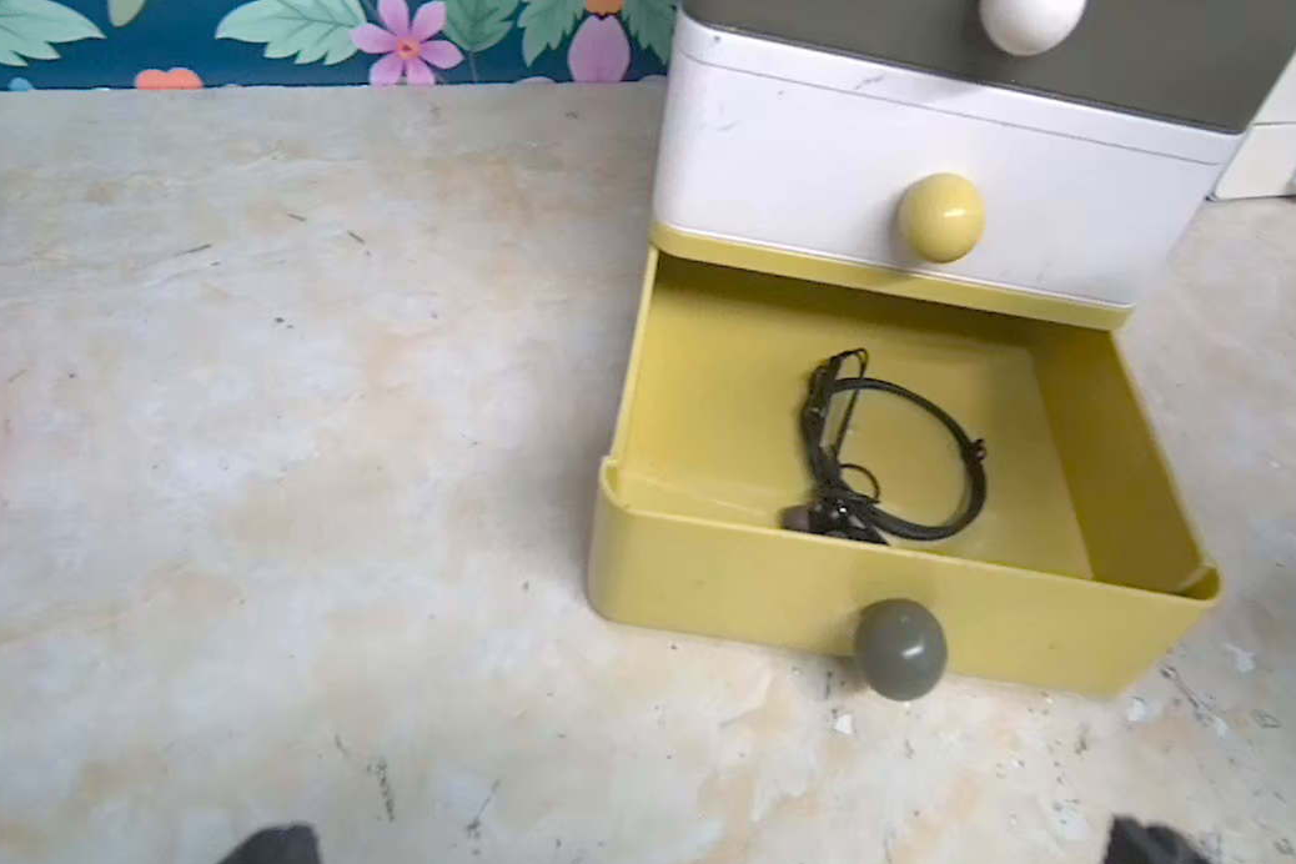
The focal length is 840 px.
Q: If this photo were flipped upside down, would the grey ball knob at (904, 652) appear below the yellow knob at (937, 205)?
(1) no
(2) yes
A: 1
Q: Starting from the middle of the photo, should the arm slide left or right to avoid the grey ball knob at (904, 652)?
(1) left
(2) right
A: 1
